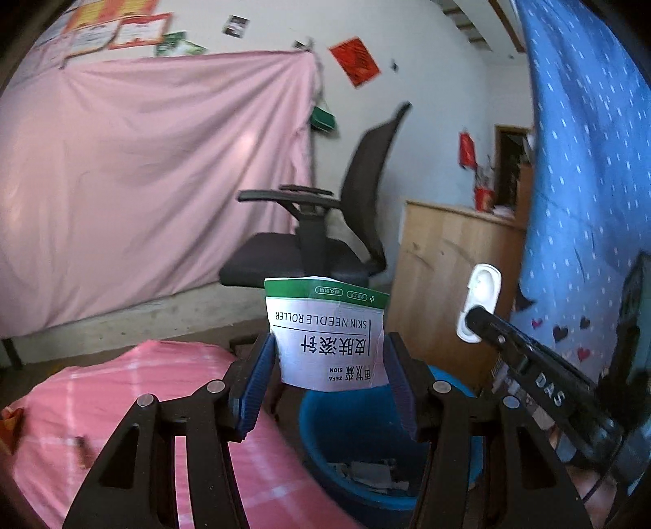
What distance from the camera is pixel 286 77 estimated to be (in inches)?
36.72

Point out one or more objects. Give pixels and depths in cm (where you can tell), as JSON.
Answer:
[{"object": "black office chair", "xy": [325, 220], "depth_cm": 54.2}, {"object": "wooden cabinet", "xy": [455, 281], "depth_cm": 60.8}, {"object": "blue basin", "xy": [362, 431], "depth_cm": 39.9}, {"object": "pink sheet", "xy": [154, 171], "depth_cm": 77.3}, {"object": "pink checked cushion", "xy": [101, 403]}, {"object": "plastic case", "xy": [482, 301], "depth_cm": 15.3}]

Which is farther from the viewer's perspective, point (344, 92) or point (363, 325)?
point (344, 92)

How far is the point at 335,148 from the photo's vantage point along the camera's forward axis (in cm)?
127.7

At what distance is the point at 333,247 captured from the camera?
915 millimetres

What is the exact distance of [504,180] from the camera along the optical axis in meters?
2.844

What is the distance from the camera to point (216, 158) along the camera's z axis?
913 mm

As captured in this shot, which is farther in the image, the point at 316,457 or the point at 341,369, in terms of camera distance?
the point at 316,457

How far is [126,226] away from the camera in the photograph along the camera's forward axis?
0.761 m

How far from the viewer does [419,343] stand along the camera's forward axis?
2.390 ft

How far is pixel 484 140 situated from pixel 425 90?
1.552 meters

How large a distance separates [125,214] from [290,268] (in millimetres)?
763

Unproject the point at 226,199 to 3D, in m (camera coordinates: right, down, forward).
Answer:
(-0.437, -0.325, 0.985)

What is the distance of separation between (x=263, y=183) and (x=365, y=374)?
1098mm

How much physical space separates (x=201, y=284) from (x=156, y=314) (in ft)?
0.939

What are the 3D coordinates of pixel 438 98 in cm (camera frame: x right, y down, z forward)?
(102.0, -161.8, 169.7)

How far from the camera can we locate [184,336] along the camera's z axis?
108.6cm
